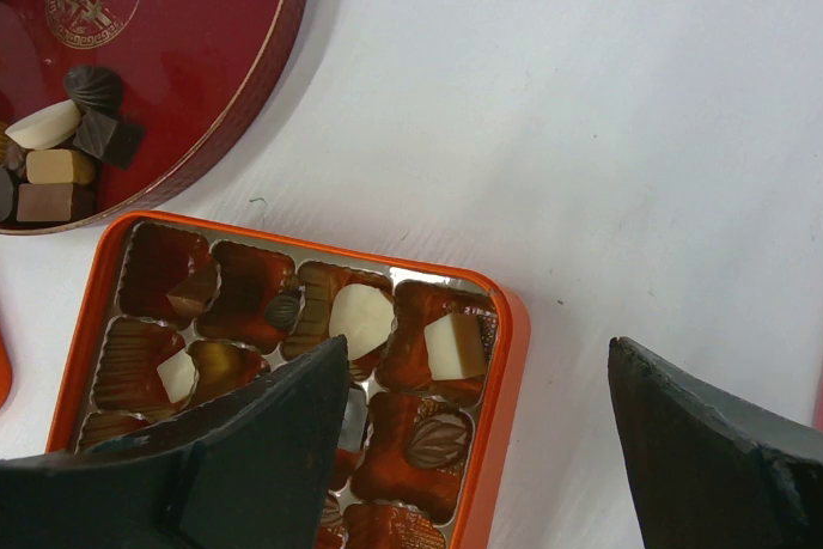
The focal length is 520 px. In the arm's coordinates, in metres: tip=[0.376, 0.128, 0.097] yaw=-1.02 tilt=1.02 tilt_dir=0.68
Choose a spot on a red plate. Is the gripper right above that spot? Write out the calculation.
Red plate: at (197, 53)
Where the gripper would land: (499, 348)
Offset right in the picture ≈ -0.176 m
Offset up in the picture ≈ 0.162 m
Picture right, in the arm's axes = (cos(yaw), sin(yaw)) = (cos(-1.02), sin(-1.02)) = (0.523, -0.852)
Picture up, in the arm's axes = (-sin(yaw), cos(yaw)) = (0.852, 0.523)
Move = offset right · picture right + offset up · picture up = -0.176 · (0.523, -0.852) + 0.162 · (0.852, 0.523) = (0.046, 0.235) m
New position = tip + move = (0.376, 0.128) + (0.046, 0.235) = (0.422, 0.363) m
Distance to move = √(0.046² + 0.235²) = 0.239 m
Lined up (within 0.02 m)? 0.239 ≥ 0.02, so no
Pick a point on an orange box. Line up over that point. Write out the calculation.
Orange box: at (468, 529)
Where the gripper would land: (499, 348)
Offset right in the picture ≈ -0.015 m
Offset up in the picture ≈ -0.068 m
Picture right, in the arm's axes = (cos(yaw), sin(yaw)) = (cos(-1.02), sin(-1.02)) = (0.523, -0.852)
Picture up, in the arm's axes = (-sin(yaw), cos(yaw)) = (0.852, 0.523)
Move = offset right · picture right + offset up · picture up = -0.015 · (0.523, -0.852) + (-0.068) · (0.852, 0.523) = (-0.066, -0.023) m
New position = tip + move = (0.376, 0.128) + (-0.066, -0.023) = (0.310, 0.105) m
Distance to move = √((-0.066)² + (-0.023)²) = 0.070 m
Lined up before the move (within 0.02 m)? 0.070 ≥ 0.02, so no
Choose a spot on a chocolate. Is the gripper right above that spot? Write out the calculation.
Chocolate: at (109, 138)
Where the gripper would land: (499, 348)
Offset right in the picture ≈ -0.216 m
Offset up in the picture ≈ 0.111 m
Picture right, in the arm's axes = (cos(yaw), sin(yaw)) = (cos(-1.02), sin(-1.02)) = (0.523, -0.852)
Picture up, in the arm's axes = (-sin(yaw), cos(yaw)) = (0.852, 0.523)
Move = offset right · picture right + offset up · picture up = -0.216 · (0.523, -0.852) + 0.111 · (0.852, 0.523) = (-0.018, 0.242) m
New position = tip + move = (0.376, 0.128) + (-0.018, 0.242) = (0.358, 0.370) m
Distance to move = √((-0.018)² + 0.242²) = 0.243 m
Lined up (within 0.02 m)? 0.243 ≥ 0.02, so no
